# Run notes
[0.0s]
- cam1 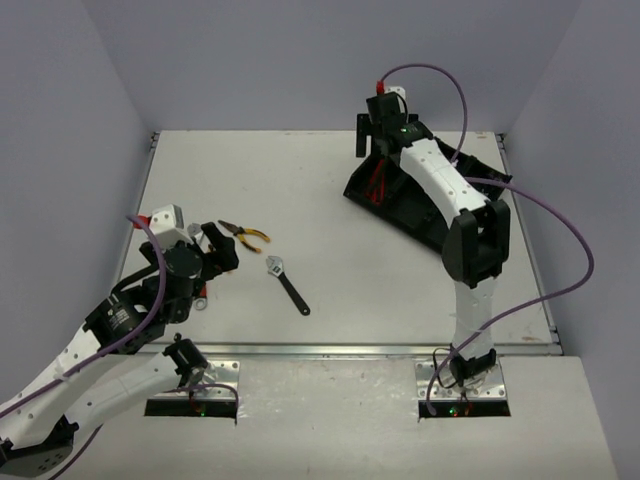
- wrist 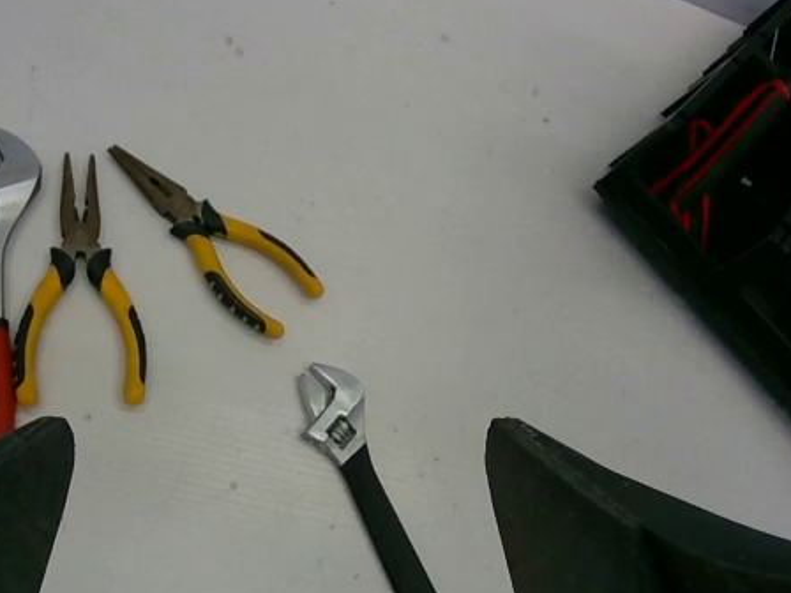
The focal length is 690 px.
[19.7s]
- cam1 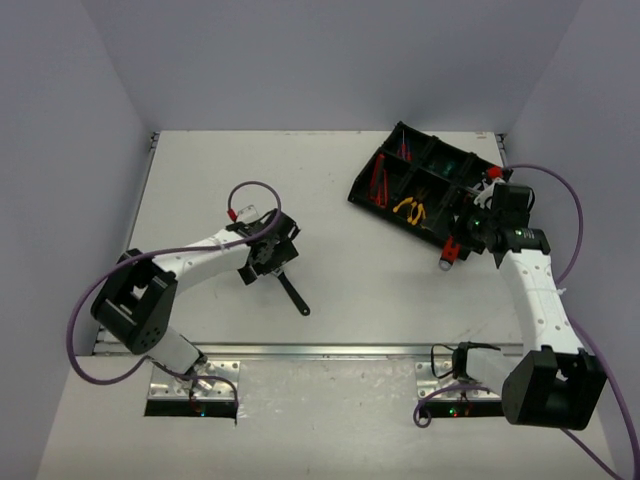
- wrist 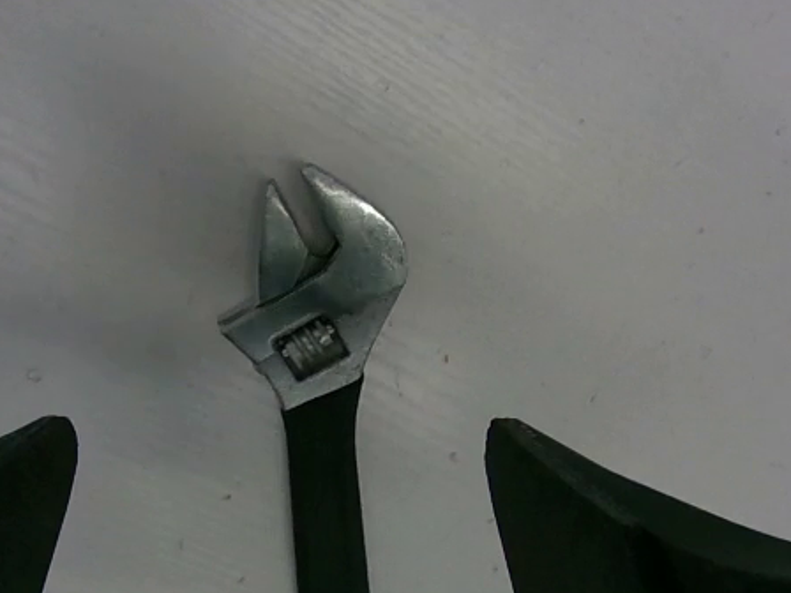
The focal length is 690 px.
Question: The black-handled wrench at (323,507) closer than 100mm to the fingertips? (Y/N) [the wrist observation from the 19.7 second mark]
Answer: Y

